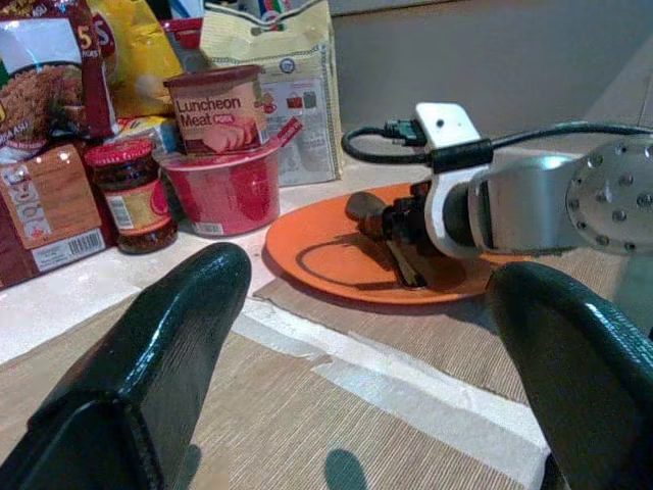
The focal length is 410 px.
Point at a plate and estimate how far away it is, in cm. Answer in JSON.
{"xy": [313, 242], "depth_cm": 37.8}
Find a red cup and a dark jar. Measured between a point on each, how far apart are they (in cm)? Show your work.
Red cup: at (228, 193), depth ~ 40.2 cm
Dark jar: at (126, 168), depth ~ 37.7 cm
Difference across the image ~ 9.0 cm
Depth difference = 40.2 - 37.7 = 2.5 cm
Straight-line distance = sqrt(difference across the image**2 + depth difference**2) = sqrt(9.0**2 + 2.5**2) = 9.3 cm
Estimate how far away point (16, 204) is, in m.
0.359
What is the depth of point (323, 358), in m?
0.257
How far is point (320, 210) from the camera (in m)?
0.432
